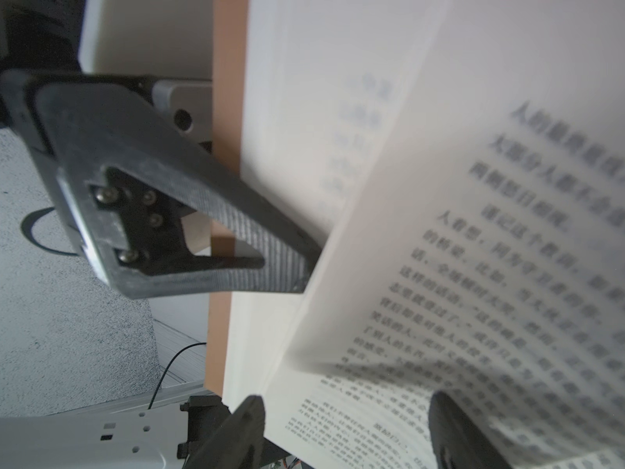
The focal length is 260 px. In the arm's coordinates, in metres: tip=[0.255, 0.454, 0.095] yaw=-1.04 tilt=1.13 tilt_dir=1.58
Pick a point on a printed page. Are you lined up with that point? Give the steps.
Printed page: pixel (518, 279)
Spot straight below the gripper: (379, 383)
Gap right in the image: about 0.045 m
Gap up in the image: about 0.042 m
Image right, in the arm's axes = (cos(yaw), sin(yaw)) = (cos(-1.04), sin(-1.04)) = (0.506, -0.862)
Image up, in the arm's axes = (-sin(yaw), cos(yaw)) = (0.862, 0.506)
Move = gap right * image right + gap up * image up = 0.045 * (0.506, -0.862) + 0.042 * (0.862, 0.506) = (0.059, -0.018) m
Goal = tip + move = (0.255, 0.454) + (0.059, -0.018) = (0.314, 0.436) m
Length of the move = sqrt(0.059^2 + (-0.018)^2) = 0.062 m
Lined up (within 0.02 m)? 0.062 >= 0.02, so no
